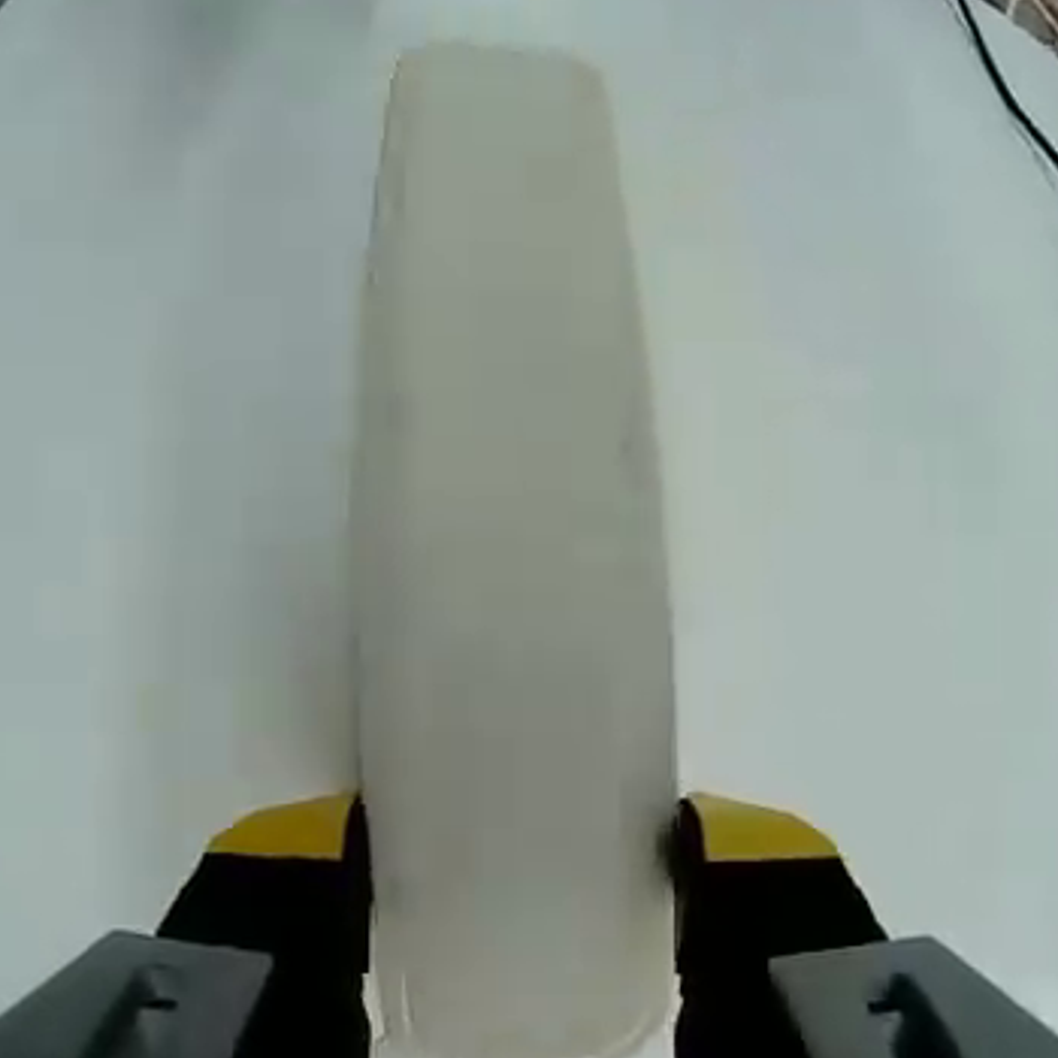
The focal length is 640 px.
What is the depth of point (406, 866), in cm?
9.4
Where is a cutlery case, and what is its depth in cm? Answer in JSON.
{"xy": [515, 509], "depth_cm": 11.3}
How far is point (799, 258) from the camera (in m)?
0.171
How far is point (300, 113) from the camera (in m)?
0.155
